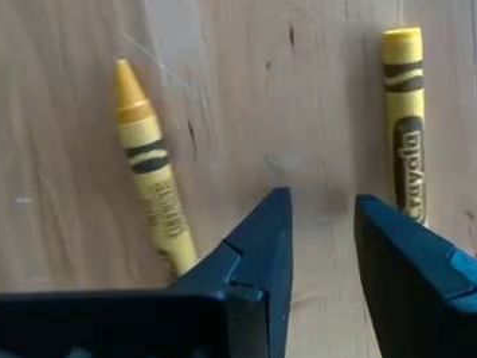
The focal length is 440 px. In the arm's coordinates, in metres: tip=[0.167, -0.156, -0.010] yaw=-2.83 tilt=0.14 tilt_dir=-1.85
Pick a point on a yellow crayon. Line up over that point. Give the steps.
Yellow crayon: pixel (140, 132)
Going straight down, the gripper lands at: (333, 206)
Gap right in the image: about -0.046 m
Gap up in the image: about 0.021 m
Image right, in the arm's axes = (cos(yaw), sin(yaw)) = (cos(-2.83), sin(-2.83)) = (-0.952, -0.307)
Image up, in the arm's axes = (-sin(yaw), cos(yaw)) = (0.307, -0.952)
Move = gap right * image right + gap up * image up = -0.046 * (-0.952, -0.307) + 0.021 * (0.307, -0.952) = (0.050, -0.006) m
Target = tip + move = (0.167, -0.156) + (0.050, -0.006) = (0.217, -0.162) m
Length of the move = sqrt(0.050^2 + (-0.006)^2) = 0.050 m
Lined up already (within 0.02 m)? 0.050 >= 0.02, so no
